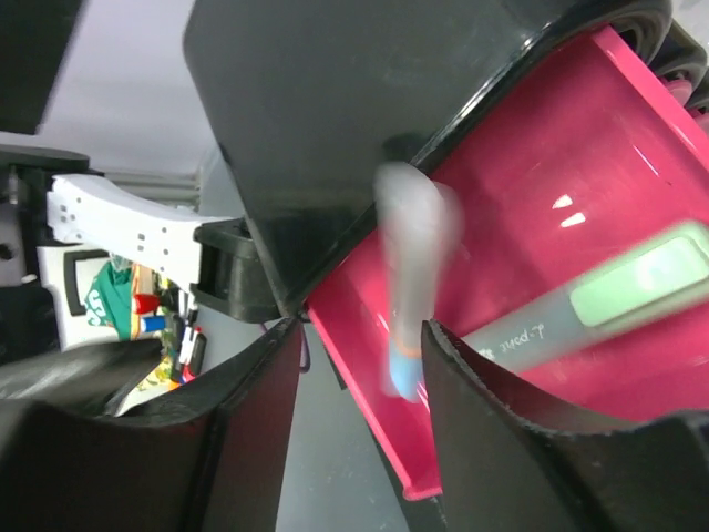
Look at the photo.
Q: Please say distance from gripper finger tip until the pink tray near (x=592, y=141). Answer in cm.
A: 10.4
